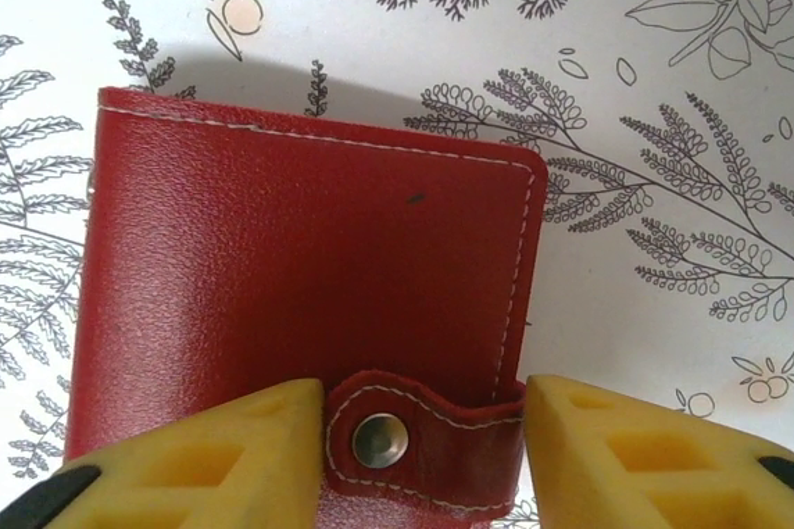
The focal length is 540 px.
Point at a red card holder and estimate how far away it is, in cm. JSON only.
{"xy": [268, 247], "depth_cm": 8.6}
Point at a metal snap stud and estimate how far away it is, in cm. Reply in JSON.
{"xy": [382, 435], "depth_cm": 8.7}
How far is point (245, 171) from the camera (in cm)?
8.4
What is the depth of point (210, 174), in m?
0.08
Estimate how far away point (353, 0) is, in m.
0.10
